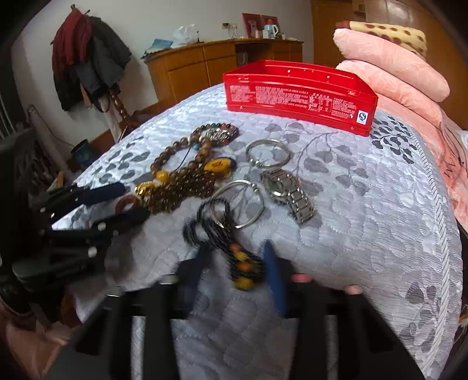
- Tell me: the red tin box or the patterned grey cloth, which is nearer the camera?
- It's the patterned grey cloth.
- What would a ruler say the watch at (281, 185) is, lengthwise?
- About 0.053 metres, I think.
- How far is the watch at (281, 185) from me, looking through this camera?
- That's 0.138 metres.
